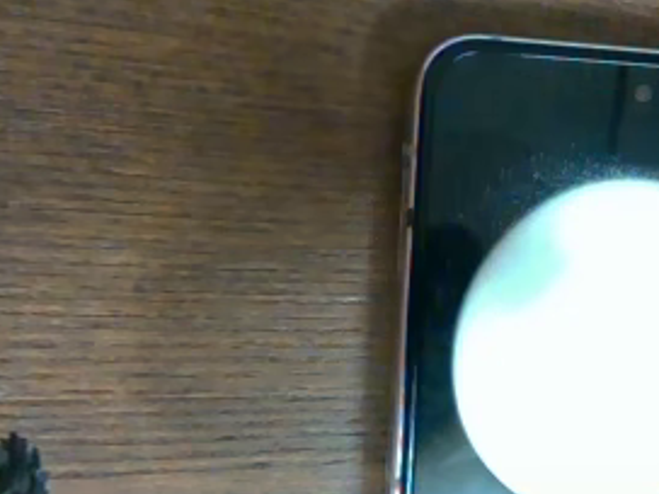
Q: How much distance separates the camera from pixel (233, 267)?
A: 4.8 inches
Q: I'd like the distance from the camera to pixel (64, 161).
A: 4.5 inches
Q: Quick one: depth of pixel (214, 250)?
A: 4.7 inches
